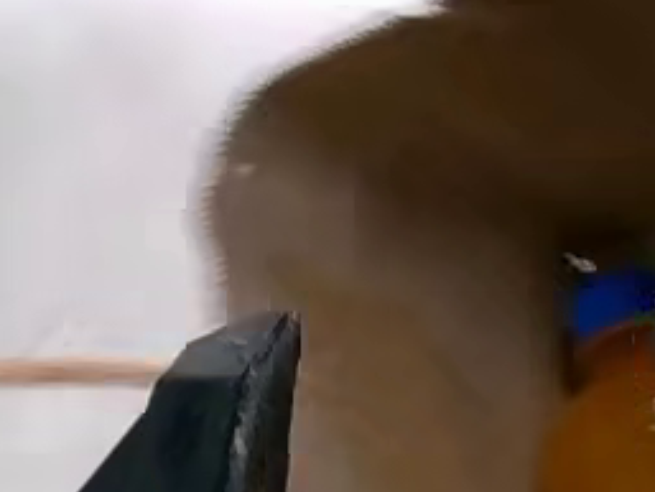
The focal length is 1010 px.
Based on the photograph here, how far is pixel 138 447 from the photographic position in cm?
7.4

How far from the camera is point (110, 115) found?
294 millimetres

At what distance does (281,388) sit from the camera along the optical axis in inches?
3.40

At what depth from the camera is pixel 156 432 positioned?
75 millimetres

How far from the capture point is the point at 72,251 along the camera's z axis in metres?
0.264

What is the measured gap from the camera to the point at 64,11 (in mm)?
318

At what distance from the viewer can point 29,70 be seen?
303 millimetres
